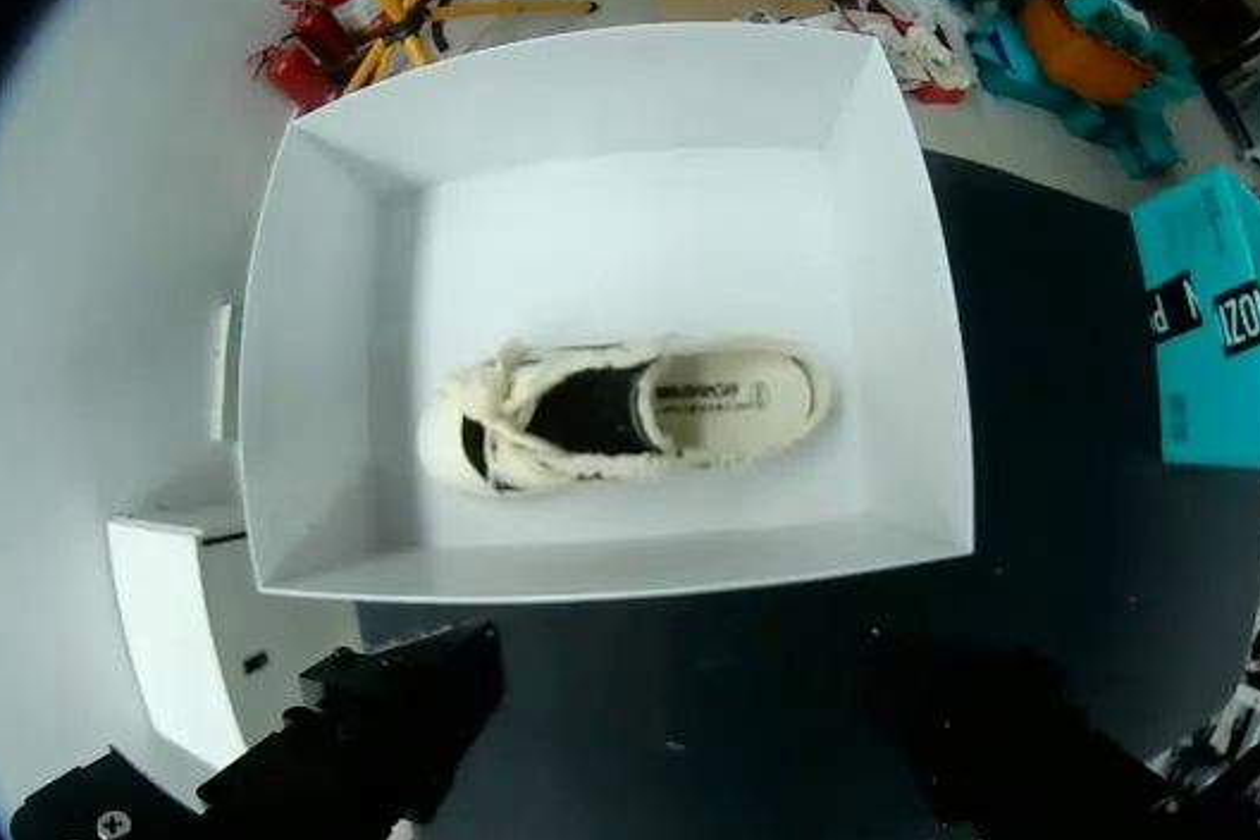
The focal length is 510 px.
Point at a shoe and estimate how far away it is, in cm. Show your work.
Position in the image: (530, 418)
Endpoints: (619, 344), (628, 478)
Size in the image = sqrt((628 - 619)^2 + (478 - 344)^2) = 134 px
Real size ≈ 6.8 cm
Distance from the camera = focal length * real size / size in the image = 510 * 6.8 / 134 = 25.9 cm
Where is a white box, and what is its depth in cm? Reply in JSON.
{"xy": [647, 180], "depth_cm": 33.9}
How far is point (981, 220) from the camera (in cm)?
34.5
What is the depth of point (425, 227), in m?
0.337
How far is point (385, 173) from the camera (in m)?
0.298
